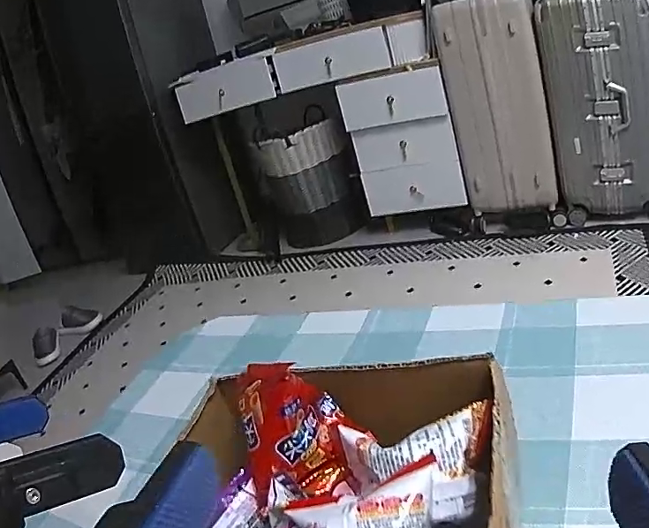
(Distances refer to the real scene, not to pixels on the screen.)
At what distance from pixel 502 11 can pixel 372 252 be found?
101.8 cm

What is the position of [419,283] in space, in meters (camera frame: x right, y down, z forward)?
(0.313, 0.065, 1.762)

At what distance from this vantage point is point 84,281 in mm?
2904

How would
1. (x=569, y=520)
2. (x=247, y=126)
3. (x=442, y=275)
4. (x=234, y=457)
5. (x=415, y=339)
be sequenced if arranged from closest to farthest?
(x=569, y=520), (x=234, y=457), (x=415, y=339), (x=442, y=275), (x=247, y=126)

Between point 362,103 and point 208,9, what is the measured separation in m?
1.115

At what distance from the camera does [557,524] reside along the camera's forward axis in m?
0.317

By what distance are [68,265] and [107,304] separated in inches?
35.18

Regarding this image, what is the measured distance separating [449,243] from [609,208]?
1.986 feet

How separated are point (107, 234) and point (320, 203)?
52.33 inches

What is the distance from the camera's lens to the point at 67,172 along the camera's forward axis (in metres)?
2.734

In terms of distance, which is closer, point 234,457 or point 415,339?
point 234,457

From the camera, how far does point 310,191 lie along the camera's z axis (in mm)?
2204

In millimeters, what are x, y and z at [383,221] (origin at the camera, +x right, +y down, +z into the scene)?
(252, -184, 2314)

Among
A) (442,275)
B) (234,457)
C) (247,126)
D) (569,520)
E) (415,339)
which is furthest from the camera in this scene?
(247,126)

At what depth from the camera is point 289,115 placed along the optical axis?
2240 millimetres

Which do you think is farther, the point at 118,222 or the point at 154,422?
the point at 118,222

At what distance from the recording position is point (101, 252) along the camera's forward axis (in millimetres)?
2918

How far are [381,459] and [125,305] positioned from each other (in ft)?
7.490

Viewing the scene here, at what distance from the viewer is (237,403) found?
1.288 ft

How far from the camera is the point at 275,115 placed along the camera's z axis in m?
2.264

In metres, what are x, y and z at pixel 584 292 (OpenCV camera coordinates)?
(0.753, 0.077, 1.442)

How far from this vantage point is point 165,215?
2466 mm

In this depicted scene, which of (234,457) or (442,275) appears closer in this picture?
(234,457)
